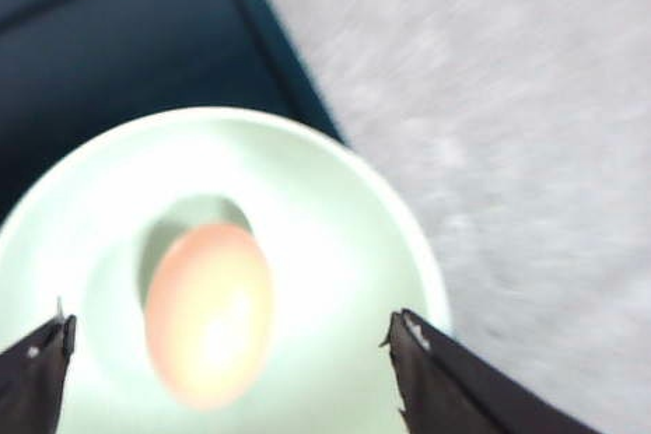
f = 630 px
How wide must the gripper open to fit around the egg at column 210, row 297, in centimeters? 4.5 cm.
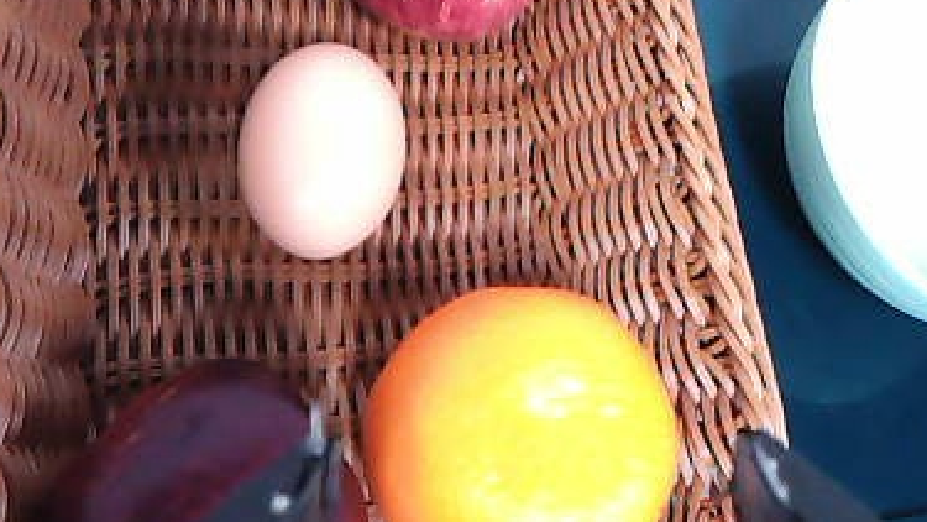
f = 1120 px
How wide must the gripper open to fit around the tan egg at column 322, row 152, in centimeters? 4.2 cm.
